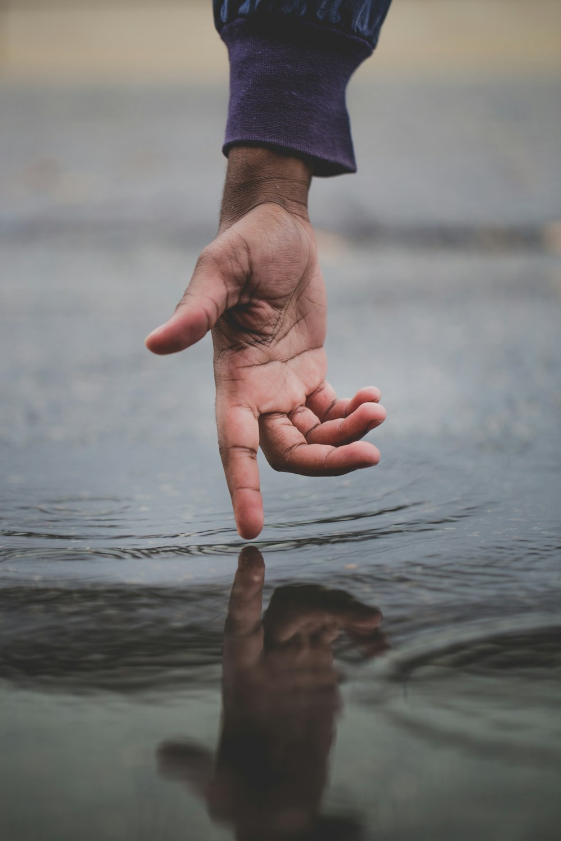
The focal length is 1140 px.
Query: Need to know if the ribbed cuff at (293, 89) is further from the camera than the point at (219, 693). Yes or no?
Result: yes
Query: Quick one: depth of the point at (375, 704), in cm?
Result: 45.3
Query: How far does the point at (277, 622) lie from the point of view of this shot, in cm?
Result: 51.7
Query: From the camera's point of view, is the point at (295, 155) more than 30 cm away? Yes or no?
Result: yes
